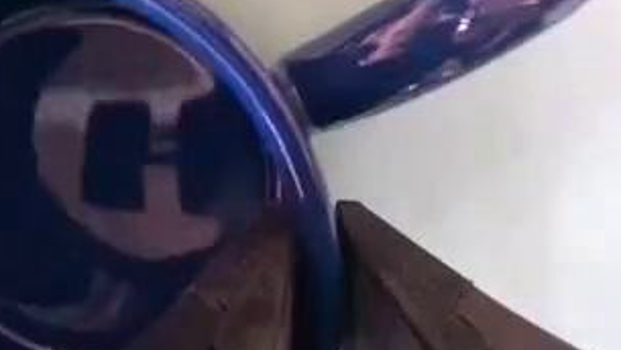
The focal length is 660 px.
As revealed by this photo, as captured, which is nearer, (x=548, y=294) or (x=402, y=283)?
(x=402, y=283)

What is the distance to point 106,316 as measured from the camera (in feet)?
0.45

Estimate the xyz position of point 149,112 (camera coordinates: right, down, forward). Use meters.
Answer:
(-0.033, -0.013, 0.133)

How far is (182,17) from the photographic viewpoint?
8.1cm

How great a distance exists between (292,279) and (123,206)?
66 millimetres

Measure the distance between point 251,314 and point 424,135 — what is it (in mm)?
117

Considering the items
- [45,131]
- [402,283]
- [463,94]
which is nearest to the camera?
[402,283]

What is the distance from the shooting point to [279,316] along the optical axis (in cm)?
7.0

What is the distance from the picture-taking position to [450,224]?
182 millimetres

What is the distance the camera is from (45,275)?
0.14 m

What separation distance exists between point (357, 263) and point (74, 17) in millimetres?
79

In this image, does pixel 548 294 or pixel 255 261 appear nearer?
pixel 255 261

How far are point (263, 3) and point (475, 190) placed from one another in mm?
75

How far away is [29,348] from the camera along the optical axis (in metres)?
0.14

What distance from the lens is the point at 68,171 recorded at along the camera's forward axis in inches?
5.25

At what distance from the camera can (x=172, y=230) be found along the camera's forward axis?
136 mm

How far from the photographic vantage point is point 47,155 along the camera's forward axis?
13.2 centimetres

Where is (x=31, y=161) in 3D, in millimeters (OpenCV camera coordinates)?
(-58, -3, 132)

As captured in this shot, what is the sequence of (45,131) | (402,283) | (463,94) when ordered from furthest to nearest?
(463,94) → (45,131) → (402,283)

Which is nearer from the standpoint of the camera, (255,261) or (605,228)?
(255,261)

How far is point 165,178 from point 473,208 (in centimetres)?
8.7

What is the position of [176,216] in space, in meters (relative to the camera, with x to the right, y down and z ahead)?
(-0.028, 0.009, 0.136)
